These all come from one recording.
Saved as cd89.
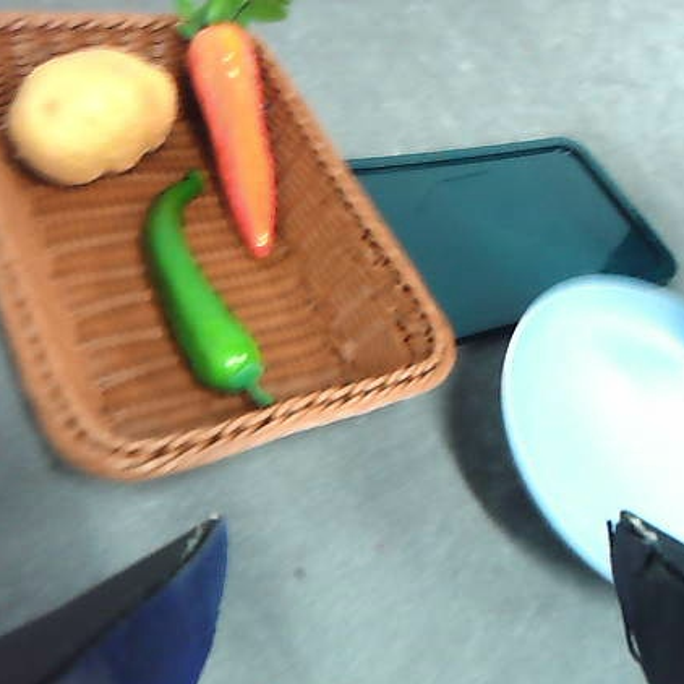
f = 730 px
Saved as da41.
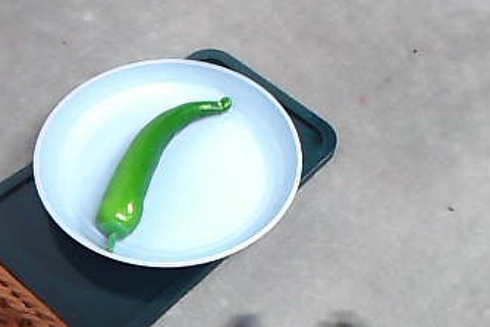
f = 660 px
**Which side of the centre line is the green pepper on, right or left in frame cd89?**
Left

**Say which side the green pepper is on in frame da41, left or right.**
Left

